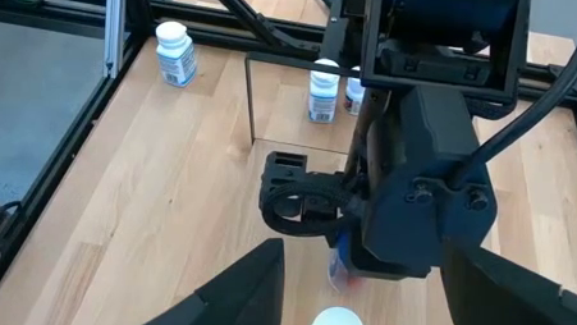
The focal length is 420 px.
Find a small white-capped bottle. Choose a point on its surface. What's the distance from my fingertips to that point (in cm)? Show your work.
Where the fingertips would meet: pixel (365, 257), depth ≈ 10.9 cm
Small white-capped bottle: pixel (175, 49), depth ≈ 58.6 cm
Ahead = object depth - fingertip depth = 58.6 - 10.9 = 47.7 cm
Right of the fingertips ≈ -22.3 cm
Down from the fingertips ≈ -21.4 cm
Straight-line distance = √(ahead² + right² + down²) = √(47.7² + (-22.3)² + (-21.4)²) = 56.8 cm
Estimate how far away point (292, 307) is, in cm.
42.3
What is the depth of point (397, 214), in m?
0.203
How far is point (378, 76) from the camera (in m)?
0.211
